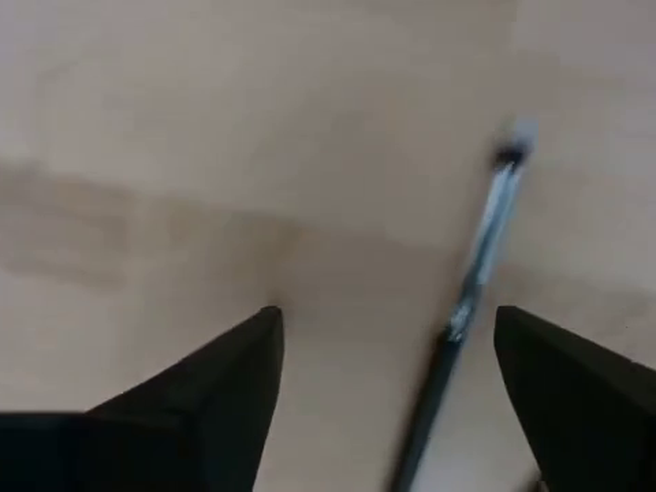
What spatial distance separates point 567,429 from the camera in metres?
0.074

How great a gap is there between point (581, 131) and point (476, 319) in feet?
0.179

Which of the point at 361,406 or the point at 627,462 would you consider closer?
the point at 627,462

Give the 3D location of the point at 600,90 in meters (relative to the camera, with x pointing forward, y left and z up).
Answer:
(0.103, -0.065, 0.037)

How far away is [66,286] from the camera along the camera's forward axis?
0.396ft

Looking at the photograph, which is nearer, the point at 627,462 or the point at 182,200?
the point at 627,462

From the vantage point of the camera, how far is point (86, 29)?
0.103 metres

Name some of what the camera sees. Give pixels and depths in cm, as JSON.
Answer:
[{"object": "thin dark brush", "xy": [479, 260], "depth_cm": 11.5}]

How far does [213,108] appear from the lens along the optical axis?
0.351ft

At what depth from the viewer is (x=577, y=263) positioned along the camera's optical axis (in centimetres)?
11.5

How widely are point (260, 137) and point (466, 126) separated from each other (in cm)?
5.0

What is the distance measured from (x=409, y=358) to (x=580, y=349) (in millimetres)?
53

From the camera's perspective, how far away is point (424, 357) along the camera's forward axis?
0.406ft

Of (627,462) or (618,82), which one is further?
(618,82)

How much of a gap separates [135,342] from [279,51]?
0.086 m

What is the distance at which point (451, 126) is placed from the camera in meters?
0.106

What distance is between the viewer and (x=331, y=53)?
103mm

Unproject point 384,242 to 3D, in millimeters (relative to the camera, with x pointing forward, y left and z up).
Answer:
(115, -15, 1)
